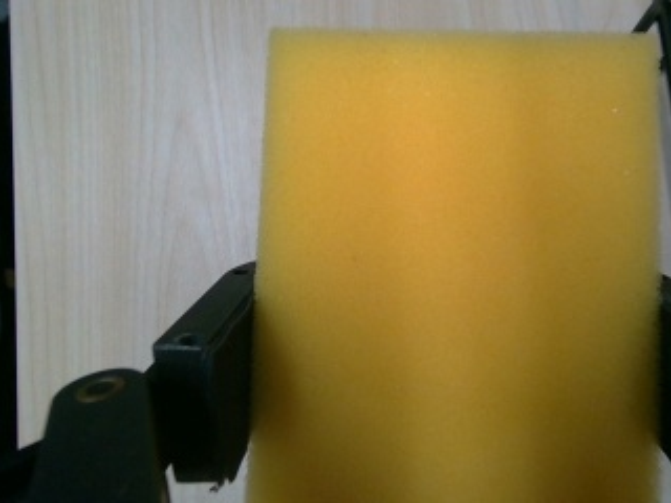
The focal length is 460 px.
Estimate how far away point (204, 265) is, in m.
0.175
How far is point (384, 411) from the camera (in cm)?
7.5
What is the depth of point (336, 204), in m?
0.075
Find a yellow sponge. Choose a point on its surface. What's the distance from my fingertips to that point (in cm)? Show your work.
Where the fingertips would meet: pixel (431, 277), depth ≈ 11.2 cm
Yellow sponge: pixel (460, 277), depth ≈ 7.6 cm
Ahead = object depth - fingertip depth = 7.6 - 11.2 = -3.6 cm
Right of the fingertips ≈ 0.2 cm
Down from the fingertips ≈ -0.2 cm
Distance = √(ahead² + right² + down²) = √((-3.6)² + 0.2² + (-0.2)²) = 3.6 cm
